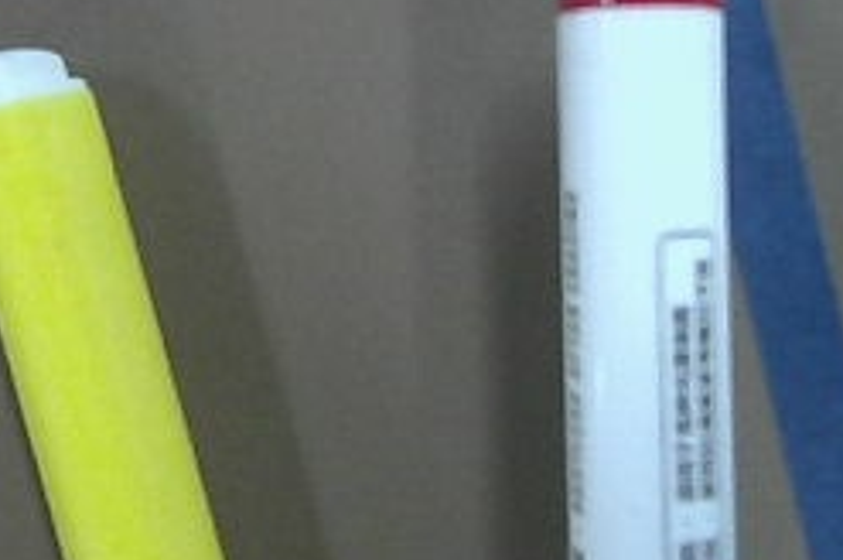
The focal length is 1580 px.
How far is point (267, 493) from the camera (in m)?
0.20
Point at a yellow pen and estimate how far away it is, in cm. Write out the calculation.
Location: (22, 131)
Endpoints: (46, 492), (194, 450)
Size in pixels = √((194 − 46)² + (492 − 450)²) = 154 px
True size ≈ 1.8 cm
Distance = focal length × true size ÷ size in pixels = 1580 × 1.8 ÷ 154 = 18.5 cm
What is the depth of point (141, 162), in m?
0.20
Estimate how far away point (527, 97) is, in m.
0.20
